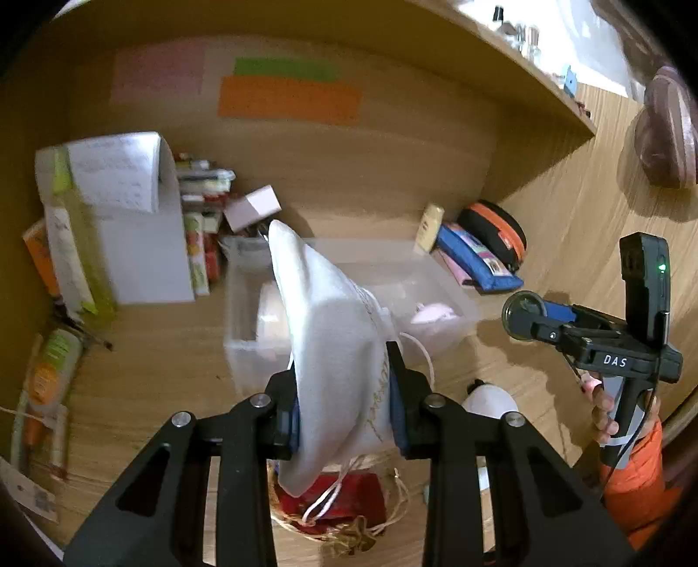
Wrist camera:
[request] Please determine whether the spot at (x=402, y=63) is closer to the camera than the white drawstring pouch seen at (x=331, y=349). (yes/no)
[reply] no
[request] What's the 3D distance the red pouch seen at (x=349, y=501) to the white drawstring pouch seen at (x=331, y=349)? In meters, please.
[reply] 0.146 m
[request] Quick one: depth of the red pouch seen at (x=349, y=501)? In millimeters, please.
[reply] 147 mm
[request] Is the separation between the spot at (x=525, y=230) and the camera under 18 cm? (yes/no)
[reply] no
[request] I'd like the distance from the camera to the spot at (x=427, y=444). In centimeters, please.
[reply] 6.3 cm
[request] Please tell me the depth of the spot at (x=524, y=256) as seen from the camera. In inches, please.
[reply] 17.0 in
